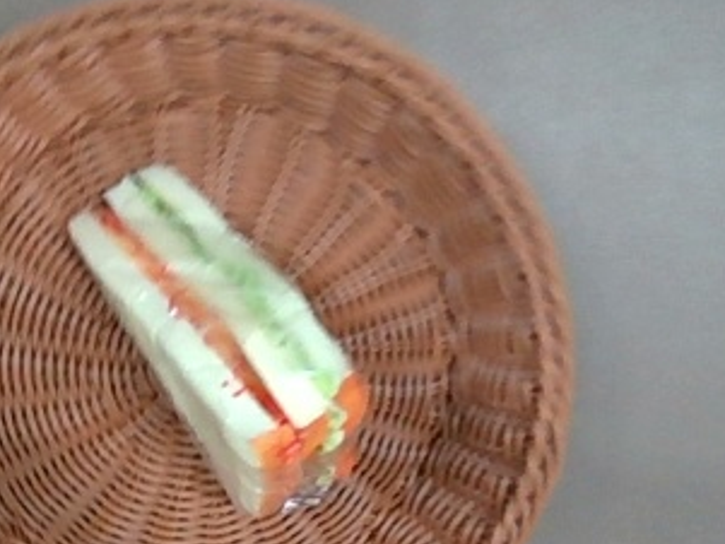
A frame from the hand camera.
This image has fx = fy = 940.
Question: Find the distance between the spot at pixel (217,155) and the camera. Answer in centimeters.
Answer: It's 38.5 centimeters away.

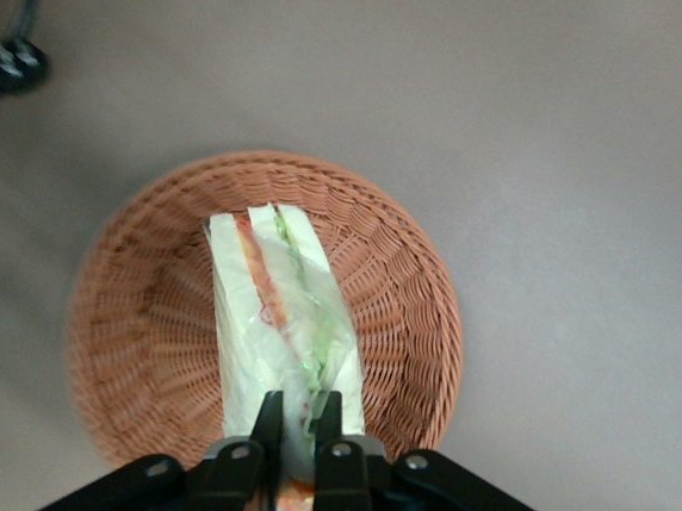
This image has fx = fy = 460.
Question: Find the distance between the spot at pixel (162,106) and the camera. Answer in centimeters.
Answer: It's 38.6 centimeters away.

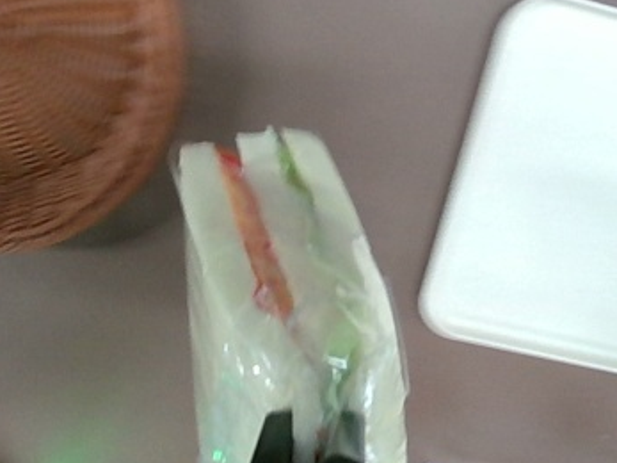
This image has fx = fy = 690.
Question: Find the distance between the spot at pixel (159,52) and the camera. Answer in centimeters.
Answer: It's 42.8 centimeters away.

